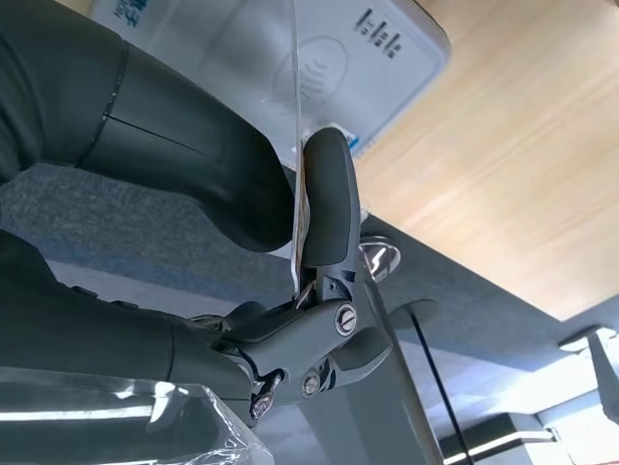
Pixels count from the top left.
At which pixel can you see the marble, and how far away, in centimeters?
No marble visible
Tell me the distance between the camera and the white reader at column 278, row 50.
16.2 centimeters
